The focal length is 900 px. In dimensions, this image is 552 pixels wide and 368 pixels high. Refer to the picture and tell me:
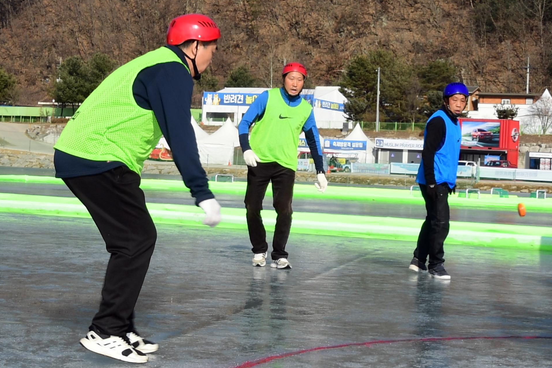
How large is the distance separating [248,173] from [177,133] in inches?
169

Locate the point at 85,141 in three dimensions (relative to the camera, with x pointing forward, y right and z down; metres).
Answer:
(4.78, -0.97, -0.22)

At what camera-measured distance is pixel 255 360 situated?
469 cm

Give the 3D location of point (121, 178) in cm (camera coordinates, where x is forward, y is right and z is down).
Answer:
(477, -79, -3)

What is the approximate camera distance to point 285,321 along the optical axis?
231 inches

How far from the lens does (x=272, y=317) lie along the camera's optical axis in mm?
6013

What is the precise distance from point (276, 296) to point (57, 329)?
6.48 ft

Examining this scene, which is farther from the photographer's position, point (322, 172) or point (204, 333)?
point (322, 172)

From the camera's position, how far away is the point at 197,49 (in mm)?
4931

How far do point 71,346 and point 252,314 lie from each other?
4.86 feet

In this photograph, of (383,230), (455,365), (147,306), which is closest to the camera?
(455,365)

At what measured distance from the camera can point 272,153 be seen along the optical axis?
8.78m

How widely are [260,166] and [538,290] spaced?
9.49 ft

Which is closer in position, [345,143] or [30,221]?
[30,221]

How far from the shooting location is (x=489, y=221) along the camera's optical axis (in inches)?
625

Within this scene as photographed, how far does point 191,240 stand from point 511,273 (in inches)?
165

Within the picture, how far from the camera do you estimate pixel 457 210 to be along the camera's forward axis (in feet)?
64.0

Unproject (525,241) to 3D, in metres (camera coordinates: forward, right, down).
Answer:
(11.17, 3.15, 0.74)

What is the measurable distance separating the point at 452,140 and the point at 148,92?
4417 millimetres

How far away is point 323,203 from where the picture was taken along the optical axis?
69.9 feet

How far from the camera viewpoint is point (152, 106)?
4.67 meters

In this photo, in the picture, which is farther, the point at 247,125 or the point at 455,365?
the point at 247,125

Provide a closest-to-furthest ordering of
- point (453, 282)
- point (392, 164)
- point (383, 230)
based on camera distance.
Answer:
point (453, 282) < point (383, 230) < point (392, 164)
